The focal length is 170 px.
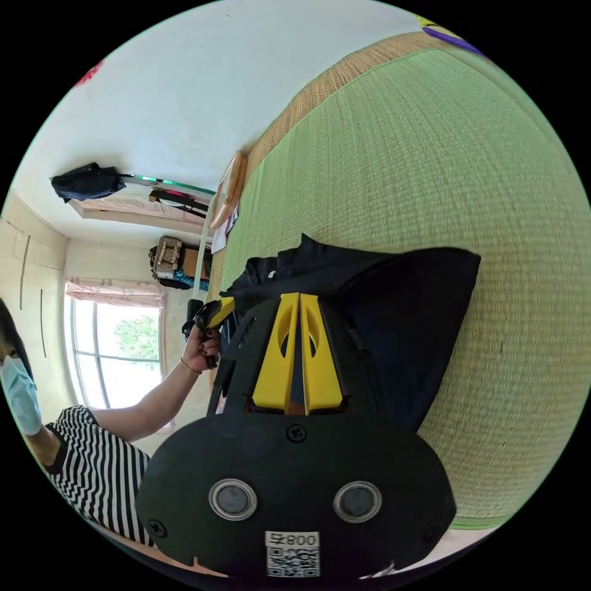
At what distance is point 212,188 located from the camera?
1076 mm

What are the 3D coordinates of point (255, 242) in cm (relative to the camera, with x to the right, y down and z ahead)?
(-12.9, -17.2, 49.9)

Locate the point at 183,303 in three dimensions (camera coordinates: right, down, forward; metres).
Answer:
(-2.067, 0.077, 2.719)

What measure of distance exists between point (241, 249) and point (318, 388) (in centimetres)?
62.3

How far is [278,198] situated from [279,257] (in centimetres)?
19.3

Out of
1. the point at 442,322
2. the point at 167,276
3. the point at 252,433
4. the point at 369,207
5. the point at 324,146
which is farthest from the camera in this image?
the point at 167,276

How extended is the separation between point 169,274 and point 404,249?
2.717m

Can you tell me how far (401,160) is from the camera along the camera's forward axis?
156 mm

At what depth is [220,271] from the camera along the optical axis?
2.781 feet

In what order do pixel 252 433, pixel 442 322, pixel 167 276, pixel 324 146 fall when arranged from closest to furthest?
pixel 252 433
pixel 442 322
pixel 324 146
pixel 167 276

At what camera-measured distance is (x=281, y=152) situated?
428mm

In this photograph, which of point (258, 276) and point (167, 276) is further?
point (167, 276)

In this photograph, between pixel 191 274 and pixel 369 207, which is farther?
pixel 191 274

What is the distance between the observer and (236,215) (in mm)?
710

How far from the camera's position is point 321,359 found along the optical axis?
75 millimetres

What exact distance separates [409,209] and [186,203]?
4.977 feet

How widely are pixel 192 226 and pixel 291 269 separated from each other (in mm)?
2269

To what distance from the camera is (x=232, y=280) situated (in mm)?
646

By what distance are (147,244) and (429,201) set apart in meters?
3.371

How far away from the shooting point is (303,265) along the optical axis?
11.06 inches

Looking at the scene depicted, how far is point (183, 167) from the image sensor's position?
79.3 centimetres

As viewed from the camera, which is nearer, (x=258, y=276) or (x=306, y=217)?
(x=306, y=217)

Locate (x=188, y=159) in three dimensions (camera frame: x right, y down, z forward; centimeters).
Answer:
(-69.1, -87.6, 73.9)
